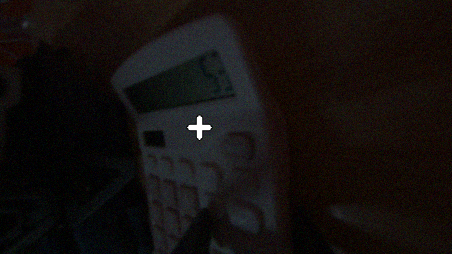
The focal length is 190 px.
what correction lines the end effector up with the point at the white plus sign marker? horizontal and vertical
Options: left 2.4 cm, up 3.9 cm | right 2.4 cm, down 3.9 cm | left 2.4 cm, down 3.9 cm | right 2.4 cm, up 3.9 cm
left 2.4 cm, up 3.9 cm
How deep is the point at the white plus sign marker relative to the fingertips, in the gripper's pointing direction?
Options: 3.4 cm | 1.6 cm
1.6 cm
